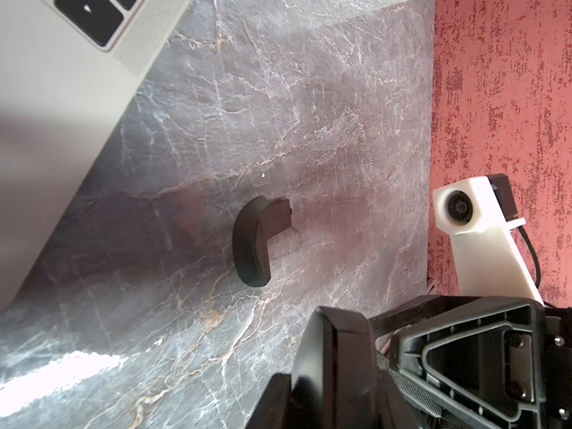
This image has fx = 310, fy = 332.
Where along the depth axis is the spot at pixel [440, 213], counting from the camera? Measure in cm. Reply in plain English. Looking through the camera, the spot at pixel [440, 213] is about 20.0 centimetres away.
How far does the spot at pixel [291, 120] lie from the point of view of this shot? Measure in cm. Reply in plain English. Looking through the camera, the spot at pixel [291, 120] is about 22.9 centimetres away.
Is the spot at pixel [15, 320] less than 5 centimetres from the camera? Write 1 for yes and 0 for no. 0
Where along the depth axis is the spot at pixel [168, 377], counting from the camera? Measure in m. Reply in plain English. From the lens, the spot at pixel [168, 377] is about 0.164 metres away.
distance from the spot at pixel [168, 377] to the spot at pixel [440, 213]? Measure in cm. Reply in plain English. Going straight from the spot at pixel [168, 377] to the spot at pixel [440, 213] covers 18.5 centimetres.
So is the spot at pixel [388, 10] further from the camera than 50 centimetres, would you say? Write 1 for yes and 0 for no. 0
